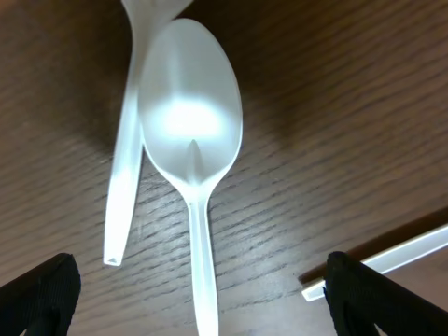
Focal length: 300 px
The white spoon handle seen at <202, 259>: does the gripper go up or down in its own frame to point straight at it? down
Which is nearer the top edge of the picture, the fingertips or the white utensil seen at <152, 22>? the white utensil seen at <152, 22>
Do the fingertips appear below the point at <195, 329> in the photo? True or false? false
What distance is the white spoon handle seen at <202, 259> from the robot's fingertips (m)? ~0.052m
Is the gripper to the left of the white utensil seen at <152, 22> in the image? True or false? false
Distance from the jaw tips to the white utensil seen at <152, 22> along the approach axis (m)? ~0.048m
